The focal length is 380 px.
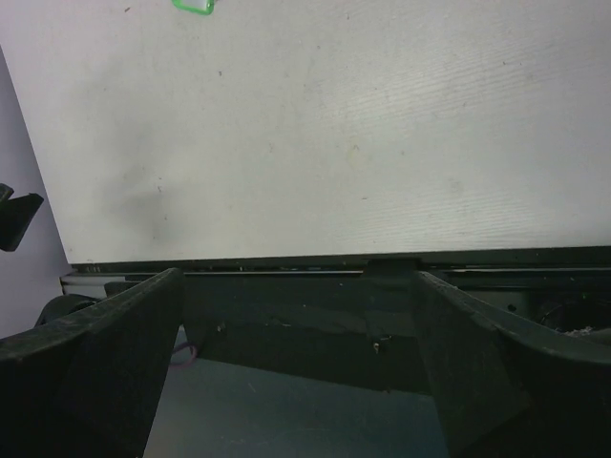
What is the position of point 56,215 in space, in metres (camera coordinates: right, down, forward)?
(-0.497, -0.025, 0.749)

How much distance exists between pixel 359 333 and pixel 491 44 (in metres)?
0.298

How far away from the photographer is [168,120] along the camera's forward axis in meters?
0.499

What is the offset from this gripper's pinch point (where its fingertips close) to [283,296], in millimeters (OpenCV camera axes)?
(-22, 66, 313)

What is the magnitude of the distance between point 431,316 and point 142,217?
550 mm

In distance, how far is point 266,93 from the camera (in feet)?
1.321

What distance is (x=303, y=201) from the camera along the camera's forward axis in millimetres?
412

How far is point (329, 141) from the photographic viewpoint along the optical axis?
0.376m

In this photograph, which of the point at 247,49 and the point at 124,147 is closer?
the point at 247,49

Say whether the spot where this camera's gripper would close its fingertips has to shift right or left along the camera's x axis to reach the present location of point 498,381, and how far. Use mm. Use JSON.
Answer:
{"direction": "right", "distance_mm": 46}

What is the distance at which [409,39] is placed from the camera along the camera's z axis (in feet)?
1.023

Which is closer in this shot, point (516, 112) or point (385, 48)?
point (516, 112)

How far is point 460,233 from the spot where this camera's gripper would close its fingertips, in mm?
228

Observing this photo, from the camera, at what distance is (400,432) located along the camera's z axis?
1.364 ft

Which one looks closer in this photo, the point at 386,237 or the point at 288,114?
the point at 386,237

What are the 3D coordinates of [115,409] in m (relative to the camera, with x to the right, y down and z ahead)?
(-0.047, 0.046, 0.093)

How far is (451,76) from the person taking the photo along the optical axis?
302 millimetres

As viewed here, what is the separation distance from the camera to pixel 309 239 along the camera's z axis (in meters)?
0.420

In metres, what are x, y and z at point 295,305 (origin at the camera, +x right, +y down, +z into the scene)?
(-0.010, 0.094, 0.455)

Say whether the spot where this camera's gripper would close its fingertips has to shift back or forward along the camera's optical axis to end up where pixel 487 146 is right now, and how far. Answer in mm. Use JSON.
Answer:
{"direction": "forward", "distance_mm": 150}

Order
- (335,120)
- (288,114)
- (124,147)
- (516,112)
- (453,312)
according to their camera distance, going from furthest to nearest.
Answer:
(124,147) > (288,114) > (335,120) > (516,112) > (453,312)

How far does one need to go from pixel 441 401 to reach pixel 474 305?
0.116 feet

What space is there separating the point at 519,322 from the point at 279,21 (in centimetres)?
37.3

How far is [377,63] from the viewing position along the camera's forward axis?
331 millimetres

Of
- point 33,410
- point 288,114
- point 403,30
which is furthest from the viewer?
point 288,114

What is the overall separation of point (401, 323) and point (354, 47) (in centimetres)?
27.0

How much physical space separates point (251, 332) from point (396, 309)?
0.712 feet
